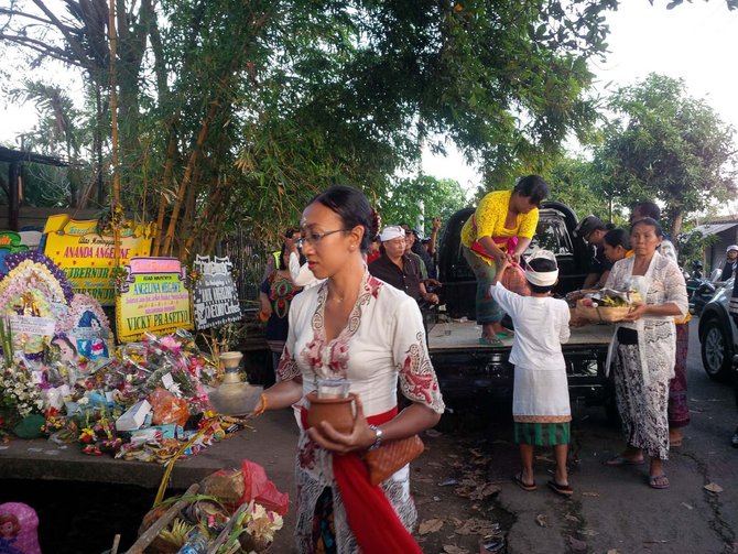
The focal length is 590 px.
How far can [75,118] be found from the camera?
695cm

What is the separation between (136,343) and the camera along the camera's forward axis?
5.66m

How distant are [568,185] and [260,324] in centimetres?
2416

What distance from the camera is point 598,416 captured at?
636 centimetres

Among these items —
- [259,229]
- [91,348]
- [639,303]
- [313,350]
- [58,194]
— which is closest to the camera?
[313,350]

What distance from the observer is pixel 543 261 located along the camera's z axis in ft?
14.0

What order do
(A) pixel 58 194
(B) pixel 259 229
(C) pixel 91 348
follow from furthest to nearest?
1. (A) pixel 58 194
2. (B) pixel 259 229
3. (C) pixel 91 348

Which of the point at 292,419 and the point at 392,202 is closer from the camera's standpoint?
the point at 292,419

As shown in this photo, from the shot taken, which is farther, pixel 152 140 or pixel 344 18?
pixel 344 18

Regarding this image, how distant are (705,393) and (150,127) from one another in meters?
7.03

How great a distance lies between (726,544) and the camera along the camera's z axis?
3.52m

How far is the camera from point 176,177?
20.6ft

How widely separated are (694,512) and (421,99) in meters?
6.31

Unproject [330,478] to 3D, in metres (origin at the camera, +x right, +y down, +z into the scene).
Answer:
(-0.13, 0.67, 1.96)

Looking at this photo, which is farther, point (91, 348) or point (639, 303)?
point (91, 348)

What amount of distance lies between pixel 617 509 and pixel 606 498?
0.65 feet

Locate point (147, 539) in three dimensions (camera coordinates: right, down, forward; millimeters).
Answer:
(-1003, 1184, 2672)

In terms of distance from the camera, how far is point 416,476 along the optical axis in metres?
4.86

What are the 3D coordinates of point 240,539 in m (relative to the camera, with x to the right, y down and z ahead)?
(-0.63, 1.28, 2.89)

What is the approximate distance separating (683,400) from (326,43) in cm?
628

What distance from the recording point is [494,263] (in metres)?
5.75

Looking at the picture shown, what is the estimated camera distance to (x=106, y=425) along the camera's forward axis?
442cm

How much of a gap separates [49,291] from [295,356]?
4259mm
